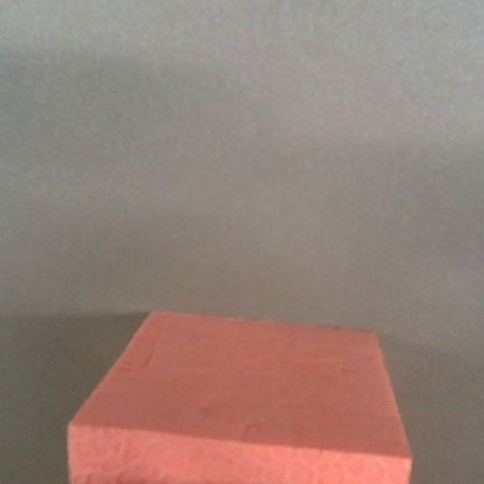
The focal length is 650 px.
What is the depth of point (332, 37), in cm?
14.6
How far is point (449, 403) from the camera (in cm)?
17.3
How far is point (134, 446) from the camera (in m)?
0.112
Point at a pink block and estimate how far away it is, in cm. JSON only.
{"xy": [239, 454], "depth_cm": 11.2}
